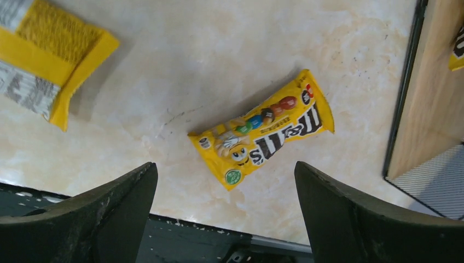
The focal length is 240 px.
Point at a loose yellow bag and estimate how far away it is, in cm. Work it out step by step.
Position in the image: (262, 129)
Edges: (206, 163), (324, 97)
Apparent size = sqrt((324 - 206)**2 + (163 - 97)**2) = 135 px
Actual size ~ 11.5 cm
Depth = focal length * actual size / apparent size = 240 * 11.5 / 135 = 20.4 cm
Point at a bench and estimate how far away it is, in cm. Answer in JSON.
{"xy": [230, 49], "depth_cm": 17.6}
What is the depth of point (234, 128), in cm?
18.6
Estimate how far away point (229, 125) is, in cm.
18.8
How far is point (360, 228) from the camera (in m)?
0.07
